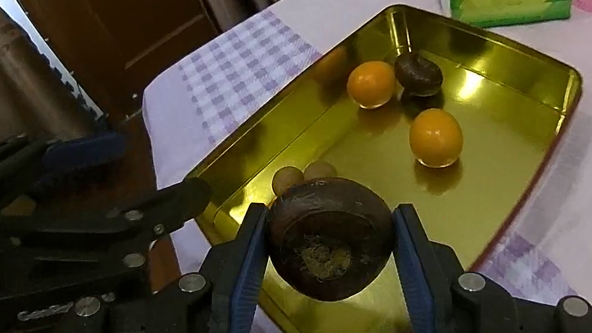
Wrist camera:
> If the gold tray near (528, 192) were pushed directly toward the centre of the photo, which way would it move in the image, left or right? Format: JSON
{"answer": "left"}
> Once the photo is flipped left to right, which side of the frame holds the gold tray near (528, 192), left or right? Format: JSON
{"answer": "left"}
